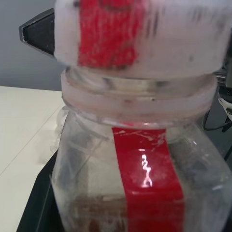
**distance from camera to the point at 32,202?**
about 6.0cm

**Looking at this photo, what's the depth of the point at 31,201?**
about 6.0cm

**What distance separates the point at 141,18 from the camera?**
about 5.6cm

